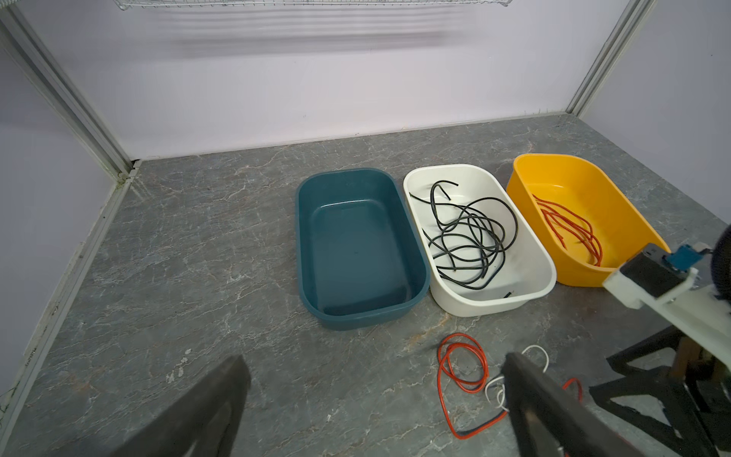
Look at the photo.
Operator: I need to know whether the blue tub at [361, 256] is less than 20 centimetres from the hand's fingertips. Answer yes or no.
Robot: no
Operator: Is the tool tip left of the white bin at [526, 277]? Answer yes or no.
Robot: yes
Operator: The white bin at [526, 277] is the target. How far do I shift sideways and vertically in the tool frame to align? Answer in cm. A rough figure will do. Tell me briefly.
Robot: Move 23 centimetres right and 14 centimetres down.
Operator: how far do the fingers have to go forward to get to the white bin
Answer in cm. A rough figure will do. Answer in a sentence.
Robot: To be level with the white bin, the gripper must still advance 24 centimetres.
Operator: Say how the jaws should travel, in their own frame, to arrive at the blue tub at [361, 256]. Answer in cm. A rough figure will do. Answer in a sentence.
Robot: The gripper should go 1 centimetre left, 14 centimetres down and 28 centimetres forward.
